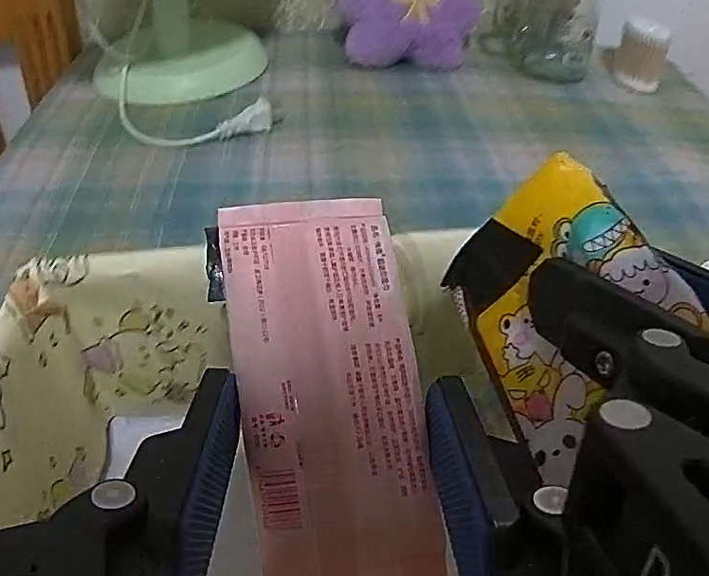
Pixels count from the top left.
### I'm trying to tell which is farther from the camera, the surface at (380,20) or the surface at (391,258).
surface at (380,20)

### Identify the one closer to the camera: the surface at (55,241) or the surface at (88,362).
surface at (88,362)

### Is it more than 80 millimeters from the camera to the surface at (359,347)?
Yes.

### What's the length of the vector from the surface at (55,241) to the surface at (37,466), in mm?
217

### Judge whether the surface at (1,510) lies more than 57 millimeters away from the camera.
Yes.

